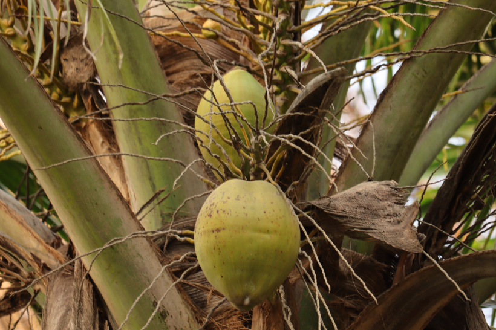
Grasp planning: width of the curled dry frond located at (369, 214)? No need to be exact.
Roughly 11 cm.

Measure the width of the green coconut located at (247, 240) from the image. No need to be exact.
It measures about 18 cm.

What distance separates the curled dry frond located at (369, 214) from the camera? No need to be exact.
About 123 cm.

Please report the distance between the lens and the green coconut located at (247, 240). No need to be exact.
That's 109 cm.

